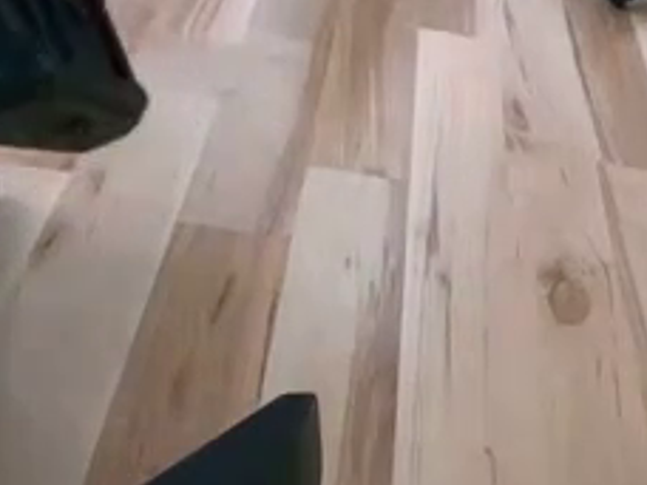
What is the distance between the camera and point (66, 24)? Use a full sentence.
Relative to the camera, point (66, 24) sits at a depth of 18.1 centimeters.
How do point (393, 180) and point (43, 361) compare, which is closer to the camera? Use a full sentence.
Checking point (393, 180) against point (43, 361), the one with less depth is point (43, 361).
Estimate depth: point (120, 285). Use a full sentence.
Point (120, 285) has a depth from the camera of 33.1 centimeters.
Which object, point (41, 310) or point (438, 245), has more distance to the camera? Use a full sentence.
Of point (41, 310) and point (438, 245), the more distant from the viewpoint is point (438, 245).
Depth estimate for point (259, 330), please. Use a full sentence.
The z-distance from the camera to point (259, 330) is 32.2 centimeters.
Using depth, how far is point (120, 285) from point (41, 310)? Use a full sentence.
In the real scene, point (120, 285) and point (41, 310) are separated by 2.7 centimeters, point to point.
